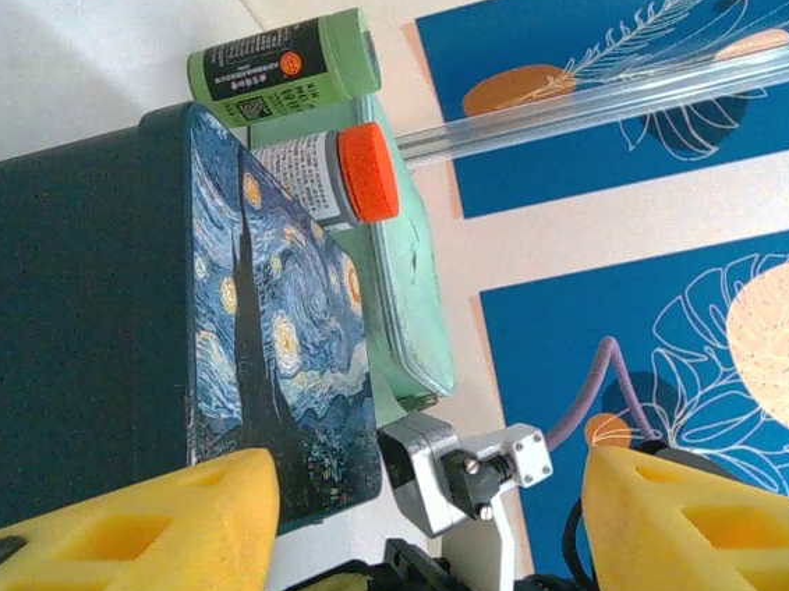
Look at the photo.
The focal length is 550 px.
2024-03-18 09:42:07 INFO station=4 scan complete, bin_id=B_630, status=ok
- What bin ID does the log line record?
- The log line records the bin ID B_630.
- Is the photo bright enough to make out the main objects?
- Yes, the scene is lit well enough to see the main objects clearly.
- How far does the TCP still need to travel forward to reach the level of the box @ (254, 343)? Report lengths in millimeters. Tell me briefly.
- 73 mm.
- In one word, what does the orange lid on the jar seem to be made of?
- Plastic
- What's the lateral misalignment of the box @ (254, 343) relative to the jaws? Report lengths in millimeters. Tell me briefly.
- My estimate is 53 mm to the left.
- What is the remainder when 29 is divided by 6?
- The remainder is 5.
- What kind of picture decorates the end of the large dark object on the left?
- It shows a swirling blue night sky with yellow stars, like Van Gogh's The Starry Night.
